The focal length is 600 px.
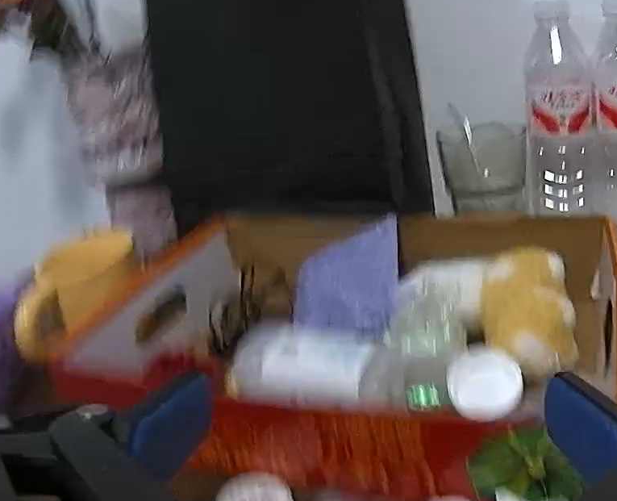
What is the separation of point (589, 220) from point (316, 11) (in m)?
0.28

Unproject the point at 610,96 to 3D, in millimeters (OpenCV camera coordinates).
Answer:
(259, -134, 459)

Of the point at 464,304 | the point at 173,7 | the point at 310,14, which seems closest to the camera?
the point at 464,304

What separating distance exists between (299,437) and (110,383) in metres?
0.12

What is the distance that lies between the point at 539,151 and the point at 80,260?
17.37 inches

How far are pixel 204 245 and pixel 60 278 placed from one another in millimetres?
128

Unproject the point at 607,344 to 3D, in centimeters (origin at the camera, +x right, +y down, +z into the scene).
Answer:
(17.5, 5.7, 32.0)

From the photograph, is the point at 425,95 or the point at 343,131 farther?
the point at 425,95

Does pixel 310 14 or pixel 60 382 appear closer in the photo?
pixel 60 382

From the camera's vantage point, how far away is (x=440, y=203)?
2.079 feet

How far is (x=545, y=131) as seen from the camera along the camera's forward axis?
49.7cm

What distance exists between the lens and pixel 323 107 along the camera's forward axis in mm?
521

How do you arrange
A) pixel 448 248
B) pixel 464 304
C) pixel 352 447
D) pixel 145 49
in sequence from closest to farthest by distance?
pixel 352 447 < pixel 464 304 < pixel 448 248 < pixel 145 49

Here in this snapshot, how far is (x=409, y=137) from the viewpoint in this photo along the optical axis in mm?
560

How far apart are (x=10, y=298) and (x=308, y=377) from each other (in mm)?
302

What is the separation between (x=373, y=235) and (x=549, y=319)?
0.555ft

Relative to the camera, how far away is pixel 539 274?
0.37 m

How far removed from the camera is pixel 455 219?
446mm

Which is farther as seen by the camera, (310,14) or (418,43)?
(418,43)

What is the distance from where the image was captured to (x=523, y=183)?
539 millimetres

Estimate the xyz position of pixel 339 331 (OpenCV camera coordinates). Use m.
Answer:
(0.021, 0.056, 0.416)

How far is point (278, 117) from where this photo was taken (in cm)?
54.7

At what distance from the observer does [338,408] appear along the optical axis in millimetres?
264
